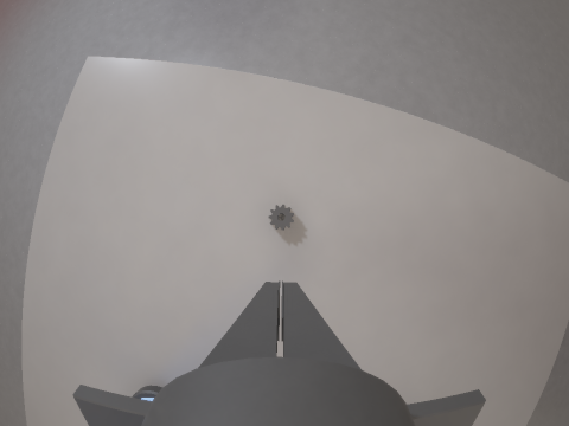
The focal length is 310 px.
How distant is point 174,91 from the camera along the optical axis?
1.297 ft

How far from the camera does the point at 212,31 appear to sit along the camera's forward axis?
1.378 meters

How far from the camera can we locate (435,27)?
1346 millimetres

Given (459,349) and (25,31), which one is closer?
(459,349)

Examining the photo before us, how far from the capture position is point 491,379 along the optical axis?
1.161 feet

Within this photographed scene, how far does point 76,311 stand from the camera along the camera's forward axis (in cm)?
38.0

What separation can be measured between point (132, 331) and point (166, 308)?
70 millimetres

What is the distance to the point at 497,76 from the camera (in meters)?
1.319

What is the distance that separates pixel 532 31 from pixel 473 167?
2044 mm

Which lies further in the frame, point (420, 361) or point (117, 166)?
point (117, 166)

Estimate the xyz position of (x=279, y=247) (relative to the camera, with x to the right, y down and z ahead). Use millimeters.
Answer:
(-6, 43, 377)

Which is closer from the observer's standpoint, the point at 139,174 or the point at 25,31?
the point at 139,174

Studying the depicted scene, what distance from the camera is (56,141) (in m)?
0.399

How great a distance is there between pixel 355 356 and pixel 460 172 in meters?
0.286

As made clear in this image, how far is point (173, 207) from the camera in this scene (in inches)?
15.14

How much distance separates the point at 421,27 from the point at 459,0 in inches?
17.27

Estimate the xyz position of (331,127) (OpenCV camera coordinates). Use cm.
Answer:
(6.1, -11.1, 38.5)
